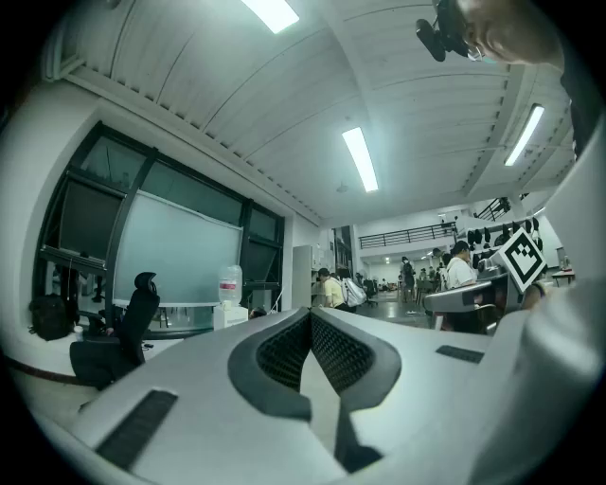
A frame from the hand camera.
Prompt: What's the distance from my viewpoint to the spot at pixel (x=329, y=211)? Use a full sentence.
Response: The camera is separated from the spot at pixel (x=329, y=211) by 142.9 in.

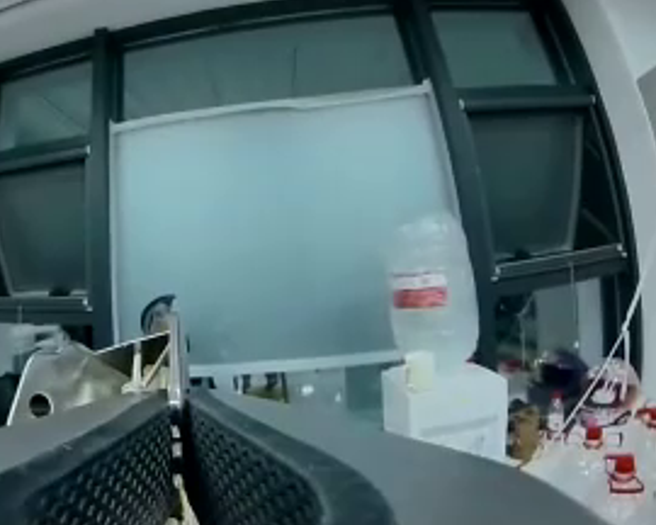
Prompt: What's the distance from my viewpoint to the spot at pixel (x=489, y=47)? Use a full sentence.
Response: The camera is separated from the spot at pixel (x=489, y=47) by 76.3 in.

